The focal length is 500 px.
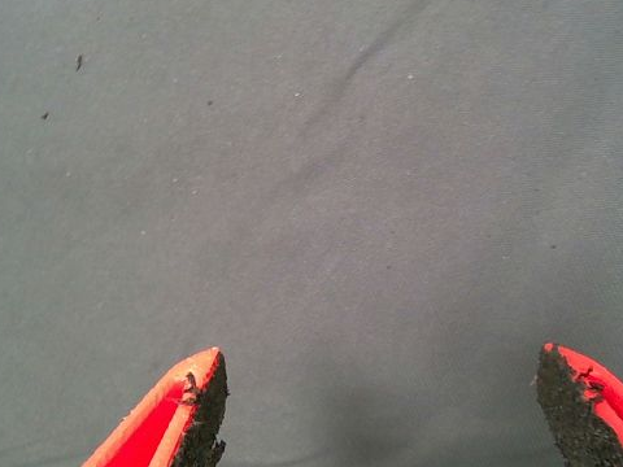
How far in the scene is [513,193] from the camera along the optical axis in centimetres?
15.3

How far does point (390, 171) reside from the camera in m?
0.16

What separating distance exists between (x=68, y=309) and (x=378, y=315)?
4.39 inches

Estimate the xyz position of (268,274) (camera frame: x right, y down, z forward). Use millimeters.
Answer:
(-14, 14, 169)

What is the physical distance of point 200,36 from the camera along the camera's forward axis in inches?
6.91

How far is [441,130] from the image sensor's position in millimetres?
158

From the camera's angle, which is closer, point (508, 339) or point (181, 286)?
point (508, 339)

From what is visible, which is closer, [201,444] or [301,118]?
[201,444]

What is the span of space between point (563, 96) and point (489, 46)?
2.8cm

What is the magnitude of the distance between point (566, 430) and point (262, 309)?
0.10m

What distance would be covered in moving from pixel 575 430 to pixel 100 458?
2.97 inches

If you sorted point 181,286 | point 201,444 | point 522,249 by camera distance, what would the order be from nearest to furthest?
point 201,444
point 522,249
point 181,286

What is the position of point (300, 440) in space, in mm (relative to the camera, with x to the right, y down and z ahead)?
(-4, 69, 165)

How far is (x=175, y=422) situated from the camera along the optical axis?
0.253 feet

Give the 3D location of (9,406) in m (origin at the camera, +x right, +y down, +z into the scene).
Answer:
(-0.111, 0.064, 0.188)

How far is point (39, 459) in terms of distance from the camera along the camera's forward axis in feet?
0.61

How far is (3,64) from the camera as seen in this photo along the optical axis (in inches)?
7.56

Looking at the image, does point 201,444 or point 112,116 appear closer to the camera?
point 201,444

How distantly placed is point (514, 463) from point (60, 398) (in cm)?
15.9

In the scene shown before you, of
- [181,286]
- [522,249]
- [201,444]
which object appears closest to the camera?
[201,444]

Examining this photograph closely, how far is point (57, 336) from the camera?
18.5 centimetres

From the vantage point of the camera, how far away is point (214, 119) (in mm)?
174

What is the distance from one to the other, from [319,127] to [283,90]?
18 millimetres
